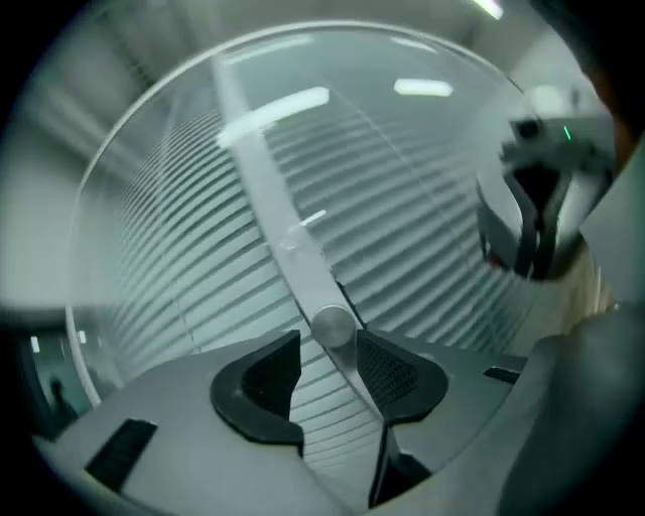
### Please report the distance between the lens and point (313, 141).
17.1 cm.

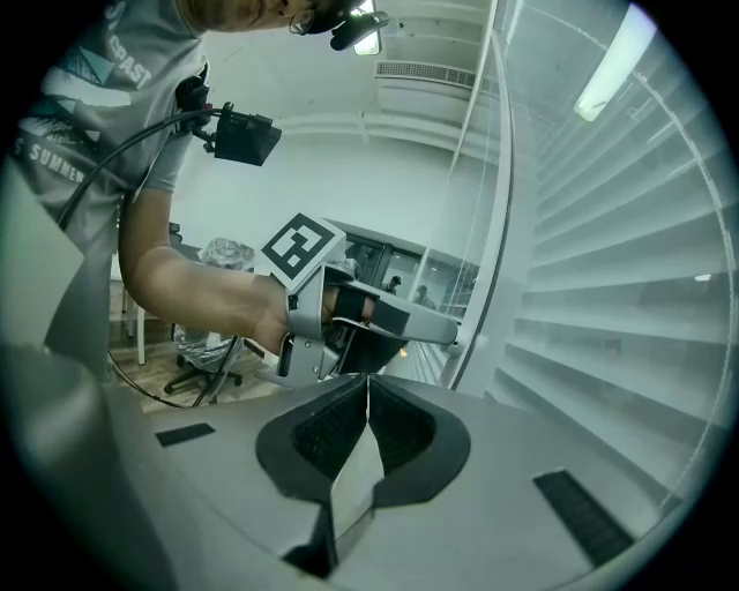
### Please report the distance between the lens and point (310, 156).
204.3 cm.

